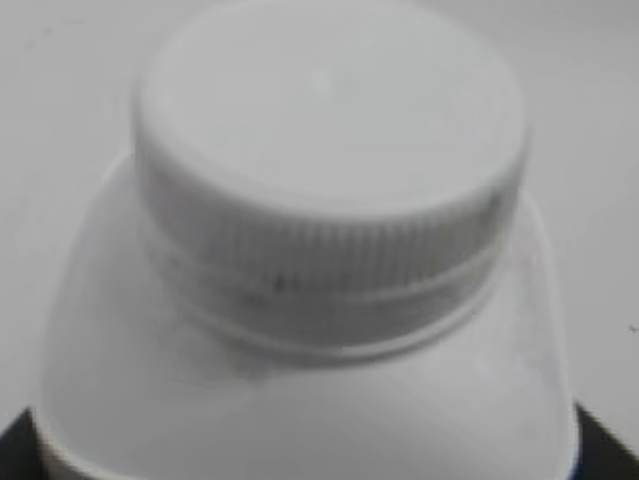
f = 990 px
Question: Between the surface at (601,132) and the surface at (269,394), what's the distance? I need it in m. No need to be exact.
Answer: Roughly 0.23 m.

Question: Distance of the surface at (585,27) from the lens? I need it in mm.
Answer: The camera is 331 mm from the surface at (585,27).

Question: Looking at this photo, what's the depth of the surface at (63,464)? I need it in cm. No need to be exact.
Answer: It's roughly 9 cm from the lens.

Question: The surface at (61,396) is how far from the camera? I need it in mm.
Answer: Close to 94 mm.

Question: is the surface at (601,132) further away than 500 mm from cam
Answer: No.

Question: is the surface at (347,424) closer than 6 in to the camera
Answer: Yes.

